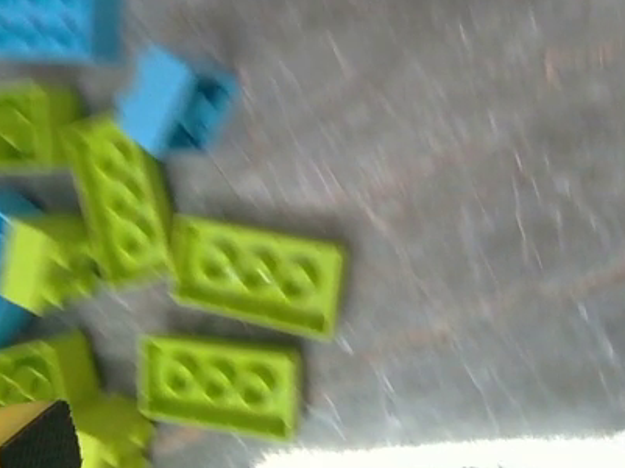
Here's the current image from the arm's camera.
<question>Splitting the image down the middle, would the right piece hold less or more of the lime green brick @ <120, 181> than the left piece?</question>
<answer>less</answer>
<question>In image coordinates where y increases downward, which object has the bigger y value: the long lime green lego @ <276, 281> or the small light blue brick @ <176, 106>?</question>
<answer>the long lime green lego</answer>
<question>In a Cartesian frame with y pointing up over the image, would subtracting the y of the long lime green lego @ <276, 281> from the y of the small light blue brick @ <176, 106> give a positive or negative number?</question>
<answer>positive</answer>
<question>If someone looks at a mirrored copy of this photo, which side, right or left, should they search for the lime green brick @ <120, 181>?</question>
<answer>right</answer>
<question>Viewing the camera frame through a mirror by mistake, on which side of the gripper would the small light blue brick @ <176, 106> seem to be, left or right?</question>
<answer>right</answer>
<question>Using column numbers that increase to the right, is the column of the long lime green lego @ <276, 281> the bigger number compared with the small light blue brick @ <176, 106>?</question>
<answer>yes</answer>
